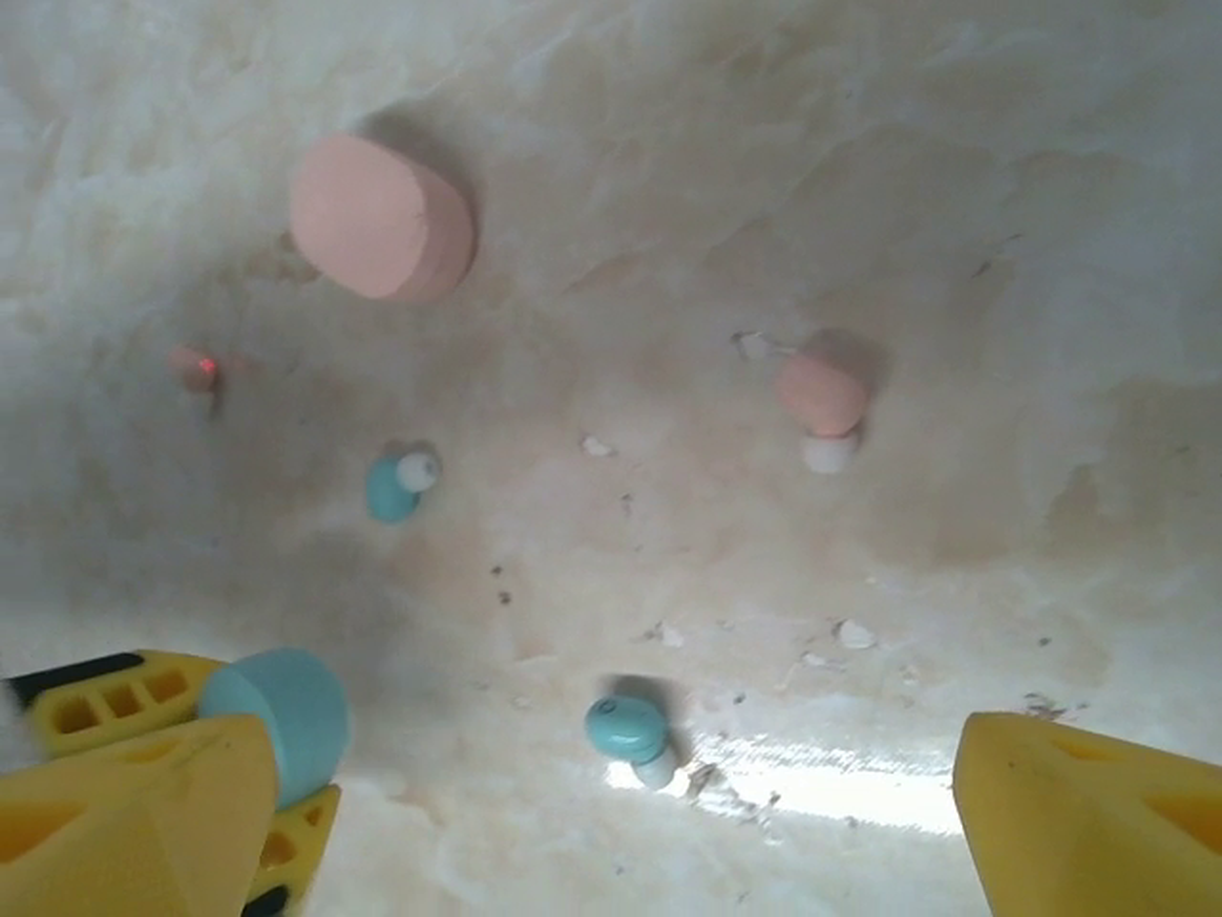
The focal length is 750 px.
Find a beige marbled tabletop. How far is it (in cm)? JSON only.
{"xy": [917, 191], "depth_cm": 16.3}
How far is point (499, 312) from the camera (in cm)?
22.0
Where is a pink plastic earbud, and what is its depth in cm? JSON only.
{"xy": [821, 398], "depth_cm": 16.5}
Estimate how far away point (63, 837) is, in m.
0.063
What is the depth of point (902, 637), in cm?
17.0
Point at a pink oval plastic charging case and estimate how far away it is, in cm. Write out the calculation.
Pixel: (382, 214)
Opposite edges: (346, 288), (413, 162)
Apparent size = sqrt((413 - 346)^2 + (288 - 162)^2) = 143 px
Physical size: about 4.1 cm
Distance from the camera = focal length * physical size / apparent size = 750 * 4.1 / 143 = 21.5 cm
